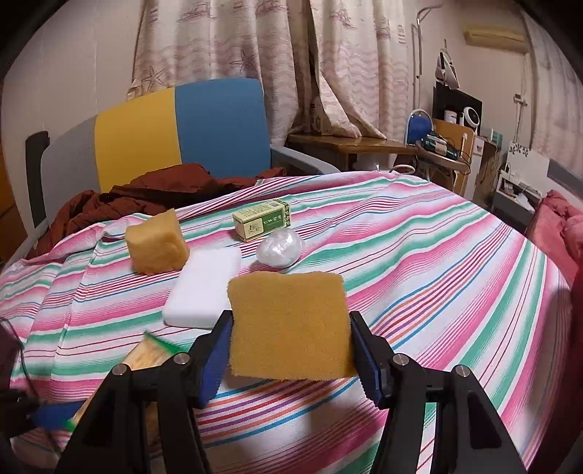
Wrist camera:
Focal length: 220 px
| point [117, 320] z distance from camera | 16.2 centimetres |
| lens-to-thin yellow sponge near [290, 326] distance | 10.3 centimetres |
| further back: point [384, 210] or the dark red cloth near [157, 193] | the dark red cloth near [157, 193] |
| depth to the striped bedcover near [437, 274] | 20.9 centimetres |
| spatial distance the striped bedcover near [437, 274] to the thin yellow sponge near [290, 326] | 19.5 centimetres |
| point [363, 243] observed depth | 25.9 centimetres |
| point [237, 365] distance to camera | 9.7 centimetres |
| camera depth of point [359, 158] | 90.1 centimetres |
